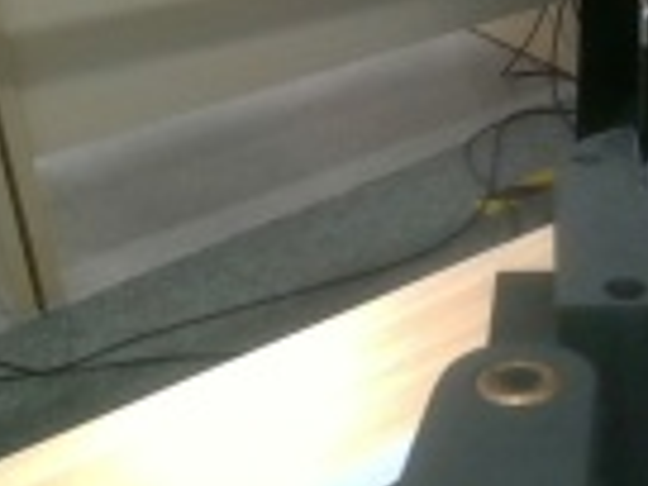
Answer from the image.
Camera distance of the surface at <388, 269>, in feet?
About 5.6 ft from the camera.

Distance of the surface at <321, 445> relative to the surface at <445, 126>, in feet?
Straight line: 5.4 ft.

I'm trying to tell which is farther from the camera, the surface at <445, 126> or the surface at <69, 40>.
I'd go with the surface at <445, 126>.

